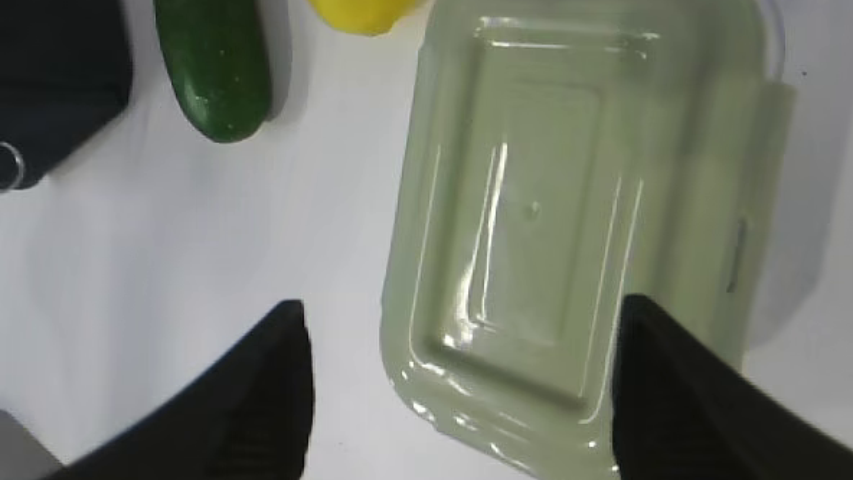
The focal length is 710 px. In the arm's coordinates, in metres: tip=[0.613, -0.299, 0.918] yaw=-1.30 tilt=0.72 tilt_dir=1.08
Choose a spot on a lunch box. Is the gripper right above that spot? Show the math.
Lunch box: pixel (577, 216)
Where the gripper would land: (669, 285)
Gap right in the image: about -0.008 m
Gap up in the image: about 0.023 m
Image right, in the arm's axes = (cos(yaw), sin(yaw)) = (cos(-1.30), sin(-1.30)) = (0.267, -0.964)
Image up, in the arm's axes = (-sin(yaw), cos(yaw)) = (0.964, 0.267)
Move = gap right * image right + gap up * image up = -0.008 * (0.267, -0.964) + 0.023 * (0.964, 0.267) = (0.020, 0.014) m
New position = tip + move = (0.613, -0.299) + (0.020, 0.014) = (0.633, -0.285) m
Length of the move = sqrt(0.020^2 + 0.014^2) = 0.024 m
Lined up (within 0.02 m)? 0.024 >= 0.02, so no
